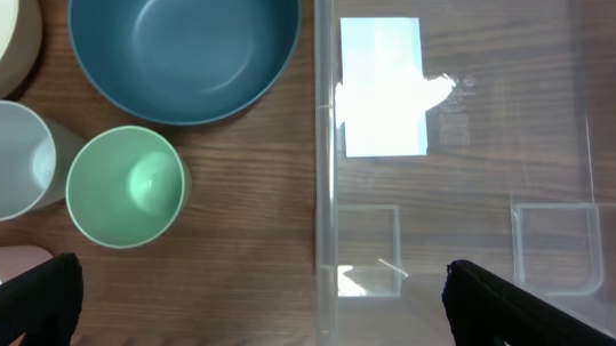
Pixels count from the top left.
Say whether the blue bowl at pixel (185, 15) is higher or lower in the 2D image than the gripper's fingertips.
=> Higher.
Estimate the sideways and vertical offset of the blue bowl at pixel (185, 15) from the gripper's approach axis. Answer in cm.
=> Left: 7.3 cm, up: 2.8 cm.
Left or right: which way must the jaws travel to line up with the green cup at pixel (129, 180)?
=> Left.
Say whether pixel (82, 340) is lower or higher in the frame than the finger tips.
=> Lower.
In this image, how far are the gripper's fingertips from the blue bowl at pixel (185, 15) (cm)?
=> About 28.7 cm.
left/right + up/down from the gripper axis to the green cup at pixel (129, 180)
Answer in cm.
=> Left: 11.6 cm, down: 9.5 cm.
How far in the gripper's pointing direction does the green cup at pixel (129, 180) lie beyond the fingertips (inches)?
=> About 7.7 in.
